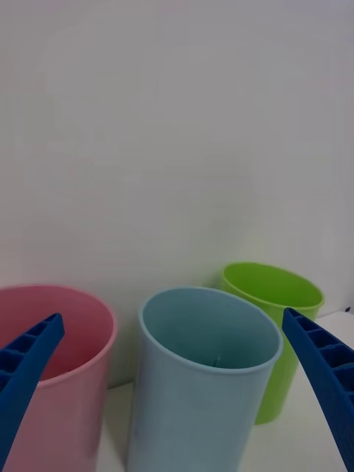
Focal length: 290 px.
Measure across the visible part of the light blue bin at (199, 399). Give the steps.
Real span ≈ 13.5 cm
Edges: (137, 377), (265, 388)
Span in pixels = √((265 − 137)² + (388 − 377)²) = 128 px
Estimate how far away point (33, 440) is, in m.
0.237
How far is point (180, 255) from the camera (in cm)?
46.8
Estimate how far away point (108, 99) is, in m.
0.340
